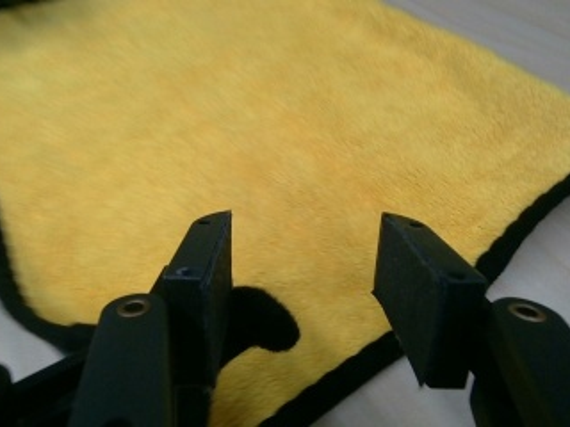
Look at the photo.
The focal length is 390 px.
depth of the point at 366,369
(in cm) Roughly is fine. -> ~14 cm
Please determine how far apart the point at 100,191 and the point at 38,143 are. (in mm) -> ~60 mm
